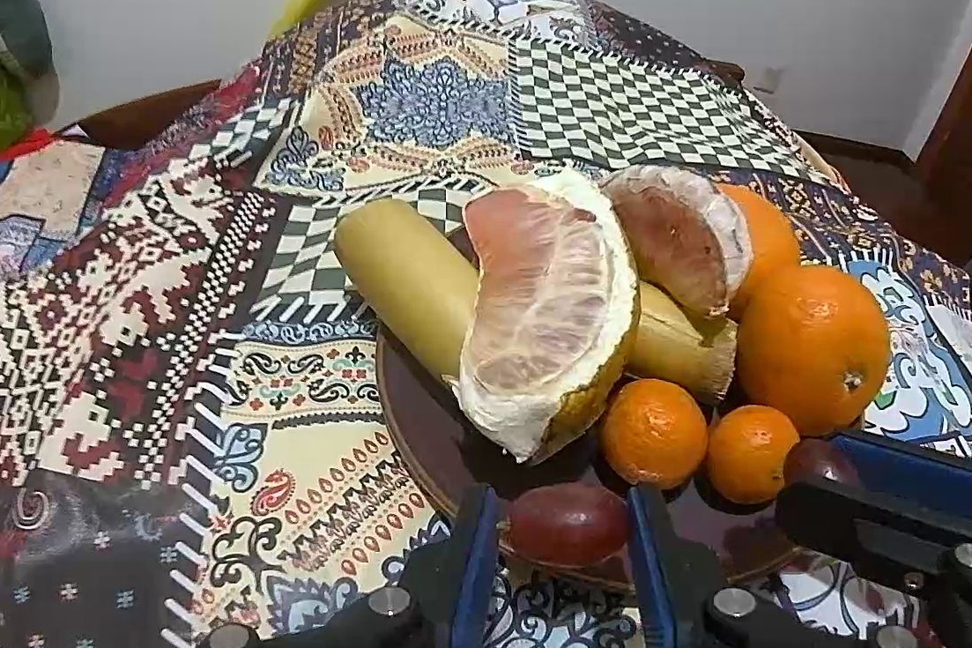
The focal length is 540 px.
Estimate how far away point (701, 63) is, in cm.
52.8
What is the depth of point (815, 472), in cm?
12.3
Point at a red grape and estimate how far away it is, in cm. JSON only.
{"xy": [567, 524], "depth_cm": 11.3}
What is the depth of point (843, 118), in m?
1.733
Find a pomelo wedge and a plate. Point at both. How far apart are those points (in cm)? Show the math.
Pomelo wedge: pixel (549, 315), depth ≈ 15.5 cm
Plate: pixel (426, 438), depth ≈ 17.1 cm
Difference in the image plane ≈ 5.6 cm
Depth difference = 17.1 − 15.5 = 1.6 cm
Distance = √(difference in the image plane² + depth difference²) = √(5.6² + 1.6²) = 5.8 cm
